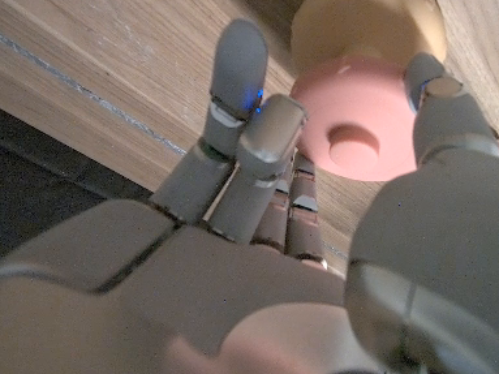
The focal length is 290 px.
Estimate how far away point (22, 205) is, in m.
0.480
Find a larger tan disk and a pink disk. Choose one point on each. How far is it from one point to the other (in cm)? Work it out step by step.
Larger tan disk: pixel (365, 20), depth: about 14.4 cm
Pink disk: pixel (357, 127), depth: about 13.4 cm
Gap in the image plane: about 5.1 cm
Depth gap = 14.4 - 13.4 = 1.0 cm
Total distance = sqrt(gap in the image plane^2 + depth gap^2) = sqrt(5.1^2 + 1.0^2) = 5.2 cm
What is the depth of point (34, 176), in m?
0.497
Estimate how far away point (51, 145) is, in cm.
52.2
